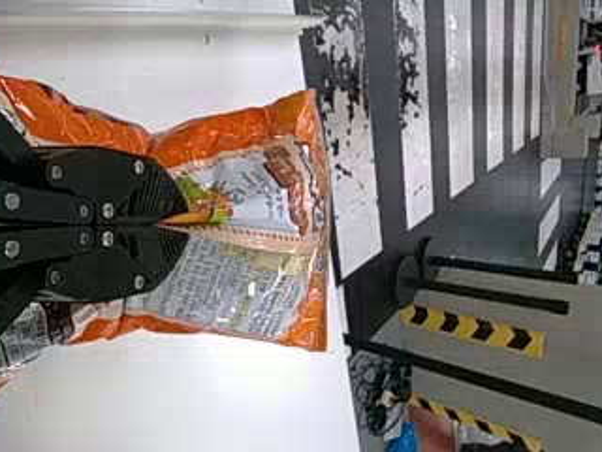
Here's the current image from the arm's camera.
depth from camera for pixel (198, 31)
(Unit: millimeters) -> It's roughly 382 mm from the lens.
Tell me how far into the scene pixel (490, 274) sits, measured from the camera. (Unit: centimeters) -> About 290.9 cm from the camera.
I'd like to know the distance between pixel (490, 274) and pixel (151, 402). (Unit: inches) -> Looks like 115.9 in.
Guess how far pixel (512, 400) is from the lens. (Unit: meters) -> 2.217 m or so.
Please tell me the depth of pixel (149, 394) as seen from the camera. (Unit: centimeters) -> Around 38.7 cm.
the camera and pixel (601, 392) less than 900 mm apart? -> no
